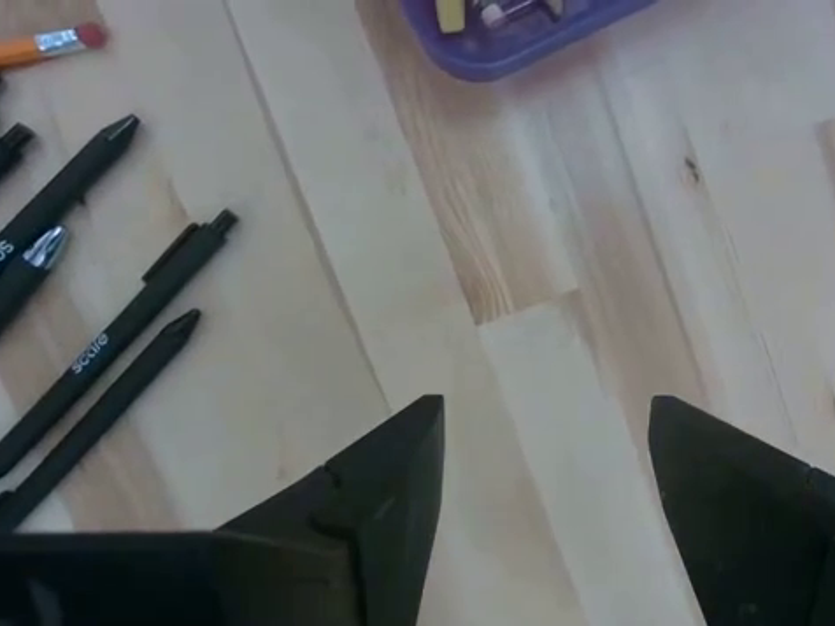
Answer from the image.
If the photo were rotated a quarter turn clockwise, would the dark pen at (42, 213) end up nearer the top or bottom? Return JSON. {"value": "top"}
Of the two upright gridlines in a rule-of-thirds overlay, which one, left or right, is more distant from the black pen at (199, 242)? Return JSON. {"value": "right"}
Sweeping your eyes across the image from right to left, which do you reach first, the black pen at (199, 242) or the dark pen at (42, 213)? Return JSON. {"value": "the black pen"}
